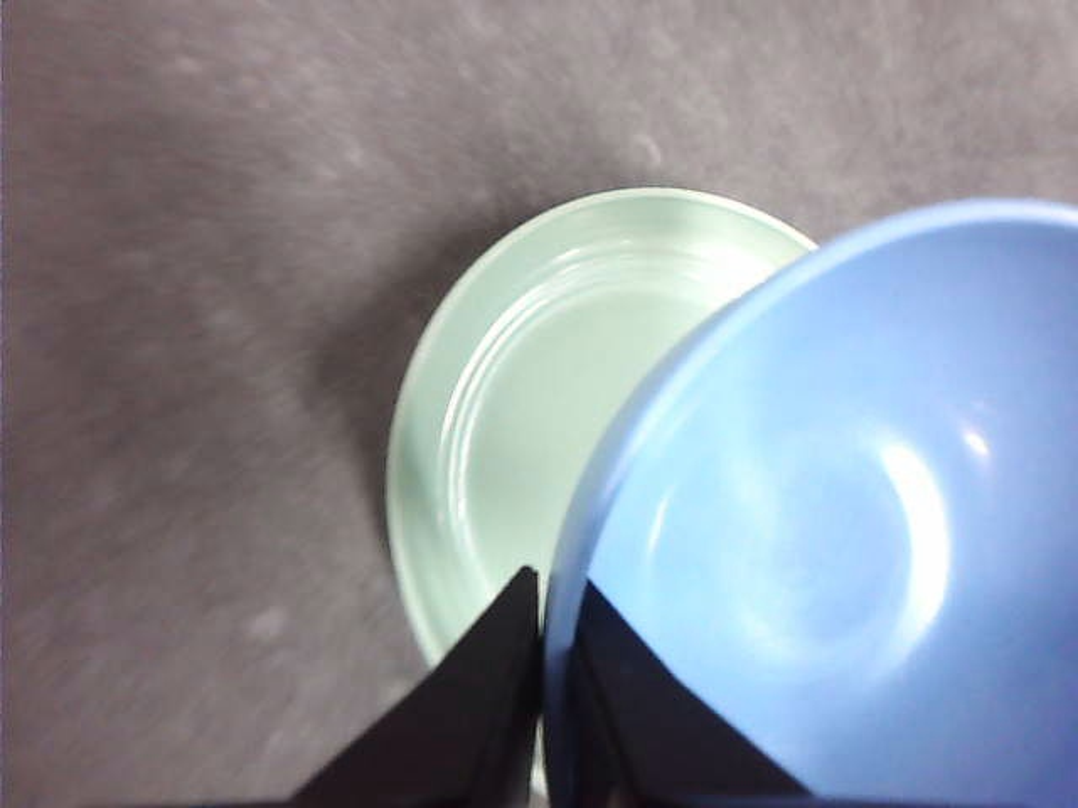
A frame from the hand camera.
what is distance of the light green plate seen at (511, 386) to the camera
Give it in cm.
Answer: around 25.4 cm
